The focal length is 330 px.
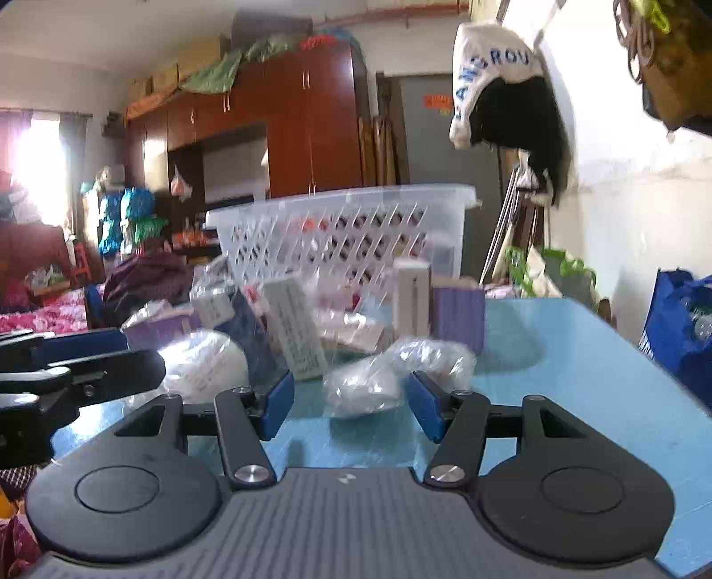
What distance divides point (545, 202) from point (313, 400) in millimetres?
1433

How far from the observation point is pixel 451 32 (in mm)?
2293

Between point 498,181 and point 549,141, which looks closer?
point 549,141

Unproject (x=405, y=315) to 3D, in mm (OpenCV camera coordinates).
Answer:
(37, 13, 230)

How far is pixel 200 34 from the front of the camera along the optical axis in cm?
235.6

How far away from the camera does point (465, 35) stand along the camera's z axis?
993 millimetres

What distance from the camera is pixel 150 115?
8.780 feet

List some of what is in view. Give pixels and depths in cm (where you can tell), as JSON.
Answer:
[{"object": "clear crinkled bag", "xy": [392, 369]}, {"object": "basket", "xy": [347, 232], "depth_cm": 29.4}]

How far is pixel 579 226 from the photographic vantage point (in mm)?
1007

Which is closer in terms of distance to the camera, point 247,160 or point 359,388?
point 359,388

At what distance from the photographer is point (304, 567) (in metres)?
0.035

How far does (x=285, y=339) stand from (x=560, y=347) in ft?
0.701

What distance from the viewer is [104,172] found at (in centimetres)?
266.0

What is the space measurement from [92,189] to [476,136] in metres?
3.669

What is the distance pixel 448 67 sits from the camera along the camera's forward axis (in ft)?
7.884

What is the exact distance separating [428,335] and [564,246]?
1300 mm

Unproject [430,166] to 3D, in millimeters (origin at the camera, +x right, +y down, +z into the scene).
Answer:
(644, -1069, 2528)

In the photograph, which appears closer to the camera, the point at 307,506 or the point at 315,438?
the point at 307,506
